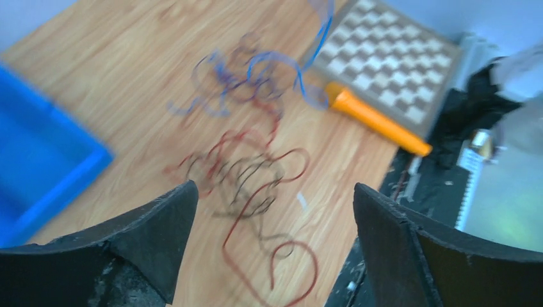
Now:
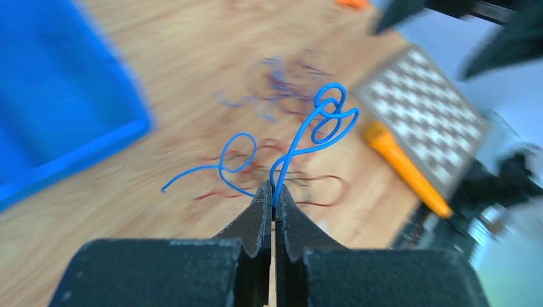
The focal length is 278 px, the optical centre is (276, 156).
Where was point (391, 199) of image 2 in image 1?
[366, 153]
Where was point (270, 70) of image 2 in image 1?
[215, 66]
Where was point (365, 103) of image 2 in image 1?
[318, 68]
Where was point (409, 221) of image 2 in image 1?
[393, 170]
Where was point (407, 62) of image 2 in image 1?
[355, 12]
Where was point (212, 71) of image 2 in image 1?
[159, 86]
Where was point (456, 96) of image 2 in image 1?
[416, 30]
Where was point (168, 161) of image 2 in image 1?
[138, 180]
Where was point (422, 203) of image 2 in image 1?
[399, 149]
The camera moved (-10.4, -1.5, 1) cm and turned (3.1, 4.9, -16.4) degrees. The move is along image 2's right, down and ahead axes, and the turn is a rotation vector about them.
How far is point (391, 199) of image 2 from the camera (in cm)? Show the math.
Match in image 1: (366, 153)
Lens distortion: small
Without the rotation = (366, 153) rotated by (-3.1, -4.9, 16.4) degrees = (336, 189)
Disparity in x = 336 − 391 = -55 px
Pixels from centre = 336 − 276 = 60 px
Depth = (focal length × move right − pixels from centre × move ahead) / disparity = (278 × (-10.4) − 60 × 1) / (-55) = (-2891.2 − 60) / (-55) = -2951.2 / (-55) = 53.7 cm
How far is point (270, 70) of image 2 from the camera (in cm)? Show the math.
Match in image 1: (215, 66)
Lens distortion: small
Without the rotation = (215, 66) rotated by (-3.1, -4.9, 16.4) degrees = (217, 64)
Disparity in x = 217 − 270 = -53 px
Pixels from centre = 217 − 276 = -59 px
Depth = (focal length × move right − pixels from centre × move ahead) / disparity = (278 × (-10.4) − (-59) × 1) / (-53) = (-2891.2 − (-59)) / (-53) = -2832.2 / (-53) = 53.4 cm
